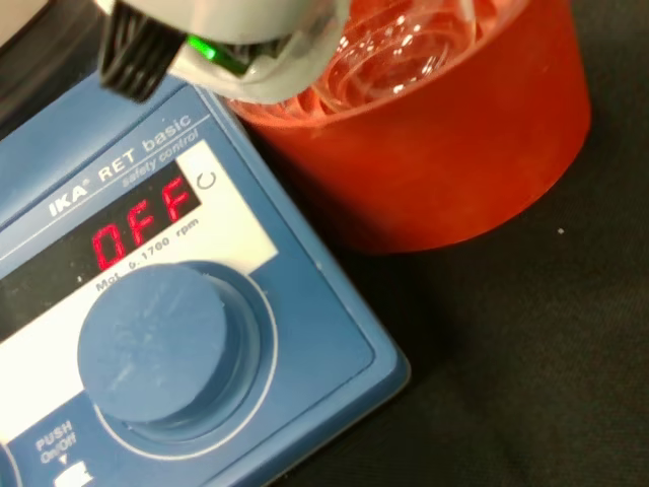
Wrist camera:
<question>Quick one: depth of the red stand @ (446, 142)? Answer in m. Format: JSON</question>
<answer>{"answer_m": 0.143}</answer>
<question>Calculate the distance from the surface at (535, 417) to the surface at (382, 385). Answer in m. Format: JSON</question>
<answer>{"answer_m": 0.034}</answer>
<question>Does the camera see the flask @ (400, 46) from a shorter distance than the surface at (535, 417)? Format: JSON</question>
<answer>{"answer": false}</answer>
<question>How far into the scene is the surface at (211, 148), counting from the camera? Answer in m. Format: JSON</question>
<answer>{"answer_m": 0.149}</answer>
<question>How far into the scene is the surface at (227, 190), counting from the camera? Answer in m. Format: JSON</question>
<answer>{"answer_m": 0.142}</answer>
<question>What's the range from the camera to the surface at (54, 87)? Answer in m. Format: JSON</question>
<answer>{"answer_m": 0.192}</answer>
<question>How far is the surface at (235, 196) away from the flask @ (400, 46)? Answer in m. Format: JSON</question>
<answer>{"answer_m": 0.073}</answer>
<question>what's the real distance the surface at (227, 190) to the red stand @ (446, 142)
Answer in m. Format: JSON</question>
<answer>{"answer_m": 0.052}</answer>
